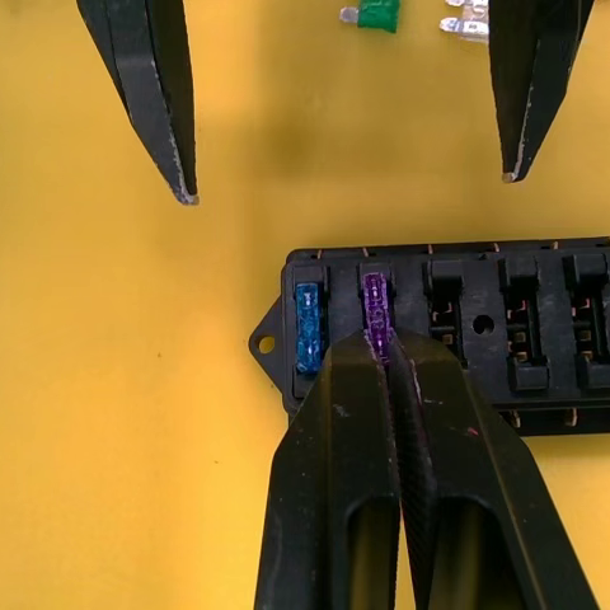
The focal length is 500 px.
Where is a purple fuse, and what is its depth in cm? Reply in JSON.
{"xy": [374, 305], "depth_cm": 11.0}
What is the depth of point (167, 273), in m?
0.138
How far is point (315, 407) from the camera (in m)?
0.072
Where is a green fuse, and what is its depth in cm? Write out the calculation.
Location: (376, 17)
Opposite edges: (339, 16), (398, 16)
Span in pixels = 398 - 339 = 59 px
Real span ~ 1.8 cm
Distance = focal length * real span / span in pixels = 500 * 1.8 / 59 = 15.3 cm
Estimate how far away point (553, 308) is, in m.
0.113
